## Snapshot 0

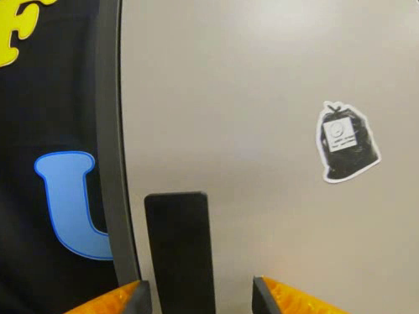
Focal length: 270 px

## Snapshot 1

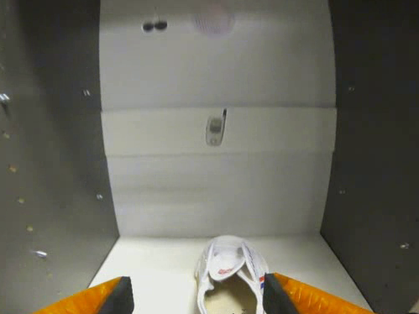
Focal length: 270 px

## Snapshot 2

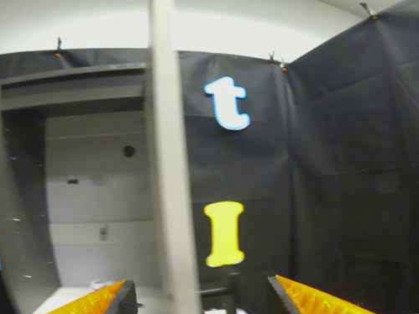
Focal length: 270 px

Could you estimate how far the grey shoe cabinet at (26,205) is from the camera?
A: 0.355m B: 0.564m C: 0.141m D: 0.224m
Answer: B
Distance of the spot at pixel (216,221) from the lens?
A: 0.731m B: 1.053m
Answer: B
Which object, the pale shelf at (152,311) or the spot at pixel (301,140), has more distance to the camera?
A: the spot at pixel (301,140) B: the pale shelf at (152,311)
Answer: A
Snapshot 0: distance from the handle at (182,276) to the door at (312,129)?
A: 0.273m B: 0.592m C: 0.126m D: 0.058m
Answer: C
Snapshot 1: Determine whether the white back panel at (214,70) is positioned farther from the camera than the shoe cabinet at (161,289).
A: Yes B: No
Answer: A
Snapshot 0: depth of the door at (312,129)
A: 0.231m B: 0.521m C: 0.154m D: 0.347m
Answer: C
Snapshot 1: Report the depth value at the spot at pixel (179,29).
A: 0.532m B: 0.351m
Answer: B
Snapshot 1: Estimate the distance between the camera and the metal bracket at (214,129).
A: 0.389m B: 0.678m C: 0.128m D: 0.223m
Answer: A
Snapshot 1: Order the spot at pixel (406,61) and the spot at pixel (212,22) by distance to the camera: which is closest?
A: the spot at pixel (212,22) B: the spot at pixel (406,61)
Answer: B
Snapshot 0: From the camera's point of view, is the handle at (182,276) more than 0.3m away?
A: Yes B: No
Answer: B
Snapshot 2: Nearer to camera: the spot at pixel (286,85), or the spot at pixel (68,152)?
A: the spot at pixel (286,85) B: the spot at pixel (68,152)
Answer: B
